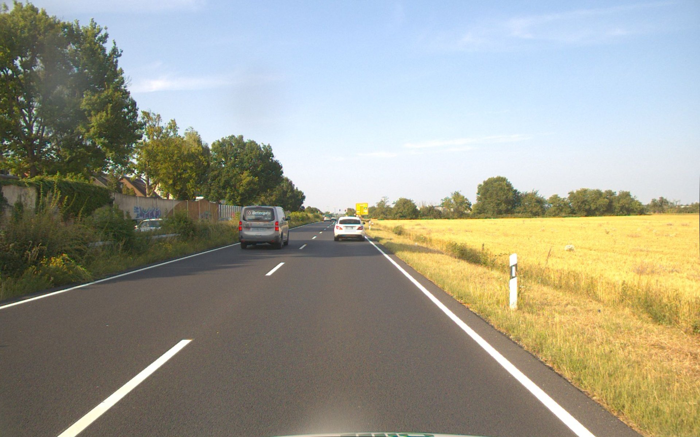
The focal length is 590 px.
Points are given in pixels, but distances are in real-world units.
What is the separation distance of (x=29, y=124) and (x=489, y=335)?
5002cm

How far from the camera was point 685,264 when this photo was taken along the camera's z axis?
68.1 ft

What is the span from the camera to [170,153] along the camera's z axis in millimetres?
73604

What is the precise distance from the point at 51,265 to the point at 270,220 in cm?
1260

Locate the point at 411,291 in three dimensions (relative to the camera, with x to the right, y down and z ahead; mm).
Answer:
(1130, 1488, 11993)

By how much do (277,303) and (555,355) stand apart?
516 cm

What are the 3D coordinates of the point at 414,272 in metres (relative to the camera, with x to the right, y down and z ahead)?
(1.60, 1.48, 15.95)

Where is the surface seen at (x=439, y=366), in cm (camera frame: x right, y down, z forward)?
(87, 149, 607)

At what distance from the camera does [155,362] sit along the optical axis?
604cm

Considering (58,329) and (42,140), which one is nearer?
(58,329)

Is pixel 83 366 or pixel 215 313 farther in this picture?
pixel 215 313

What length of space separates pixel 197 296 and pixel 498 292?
18.8 ft

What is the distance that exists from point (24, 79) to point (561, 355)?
2026 inches

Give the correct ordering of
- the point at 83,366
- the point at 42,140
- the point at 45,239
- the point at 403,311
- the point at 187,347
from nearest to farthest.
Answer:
the point at 83,366 < the point at 187,347 < the point at 403,311 < the point at 45,239 < the point at 42,140

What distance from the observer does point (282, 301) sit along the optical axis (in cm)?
1030

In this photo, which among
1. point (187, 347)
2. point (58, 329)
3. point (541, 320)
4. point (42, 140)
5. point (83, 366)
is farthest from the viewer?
point (42, 140)

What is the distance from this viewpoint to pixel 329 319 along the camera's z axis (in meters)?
8.61

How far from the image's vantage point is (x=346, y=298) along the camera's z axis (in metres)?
11.0

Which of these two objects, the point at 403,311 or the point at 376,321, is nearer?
the point at 376,321

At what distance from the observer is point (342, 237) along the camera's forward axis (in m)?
34.4

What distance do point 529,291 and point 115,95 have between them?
138 ft

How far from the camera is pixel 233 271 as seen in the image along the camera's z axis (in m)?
15.8

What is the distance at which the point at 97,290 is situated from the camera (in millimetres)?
11858
